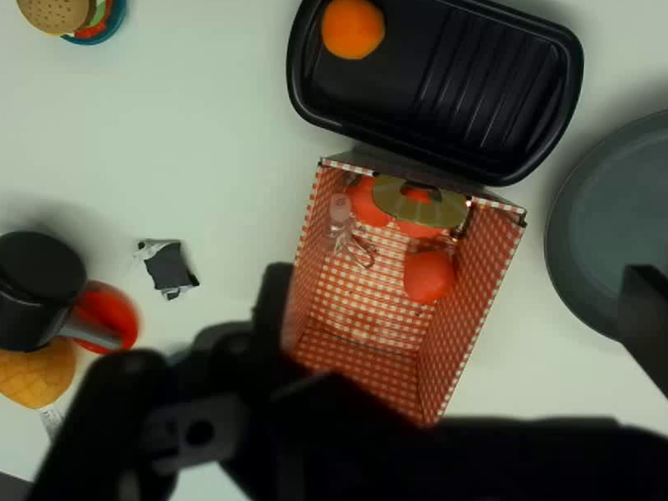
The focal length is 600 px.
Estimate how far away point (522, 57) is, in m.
0.53
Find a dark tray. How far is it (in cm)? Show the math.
Pixel: (457, 97)
Endpoints: (293, 24), (568, 121)
Apparent size = √((568 - 293)² + (121 - 24)²) = 292 px
Real size ≈ 25.8 cm
Depth = focal length · real size / apparent size = 600 · 25.8 / 292 = 53.0 cm
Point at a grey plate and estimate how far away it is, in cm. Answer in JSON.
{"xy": [651, 204], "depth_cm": 57.0}
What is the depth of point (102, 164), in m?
0.65
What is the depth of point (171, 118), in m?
0.62
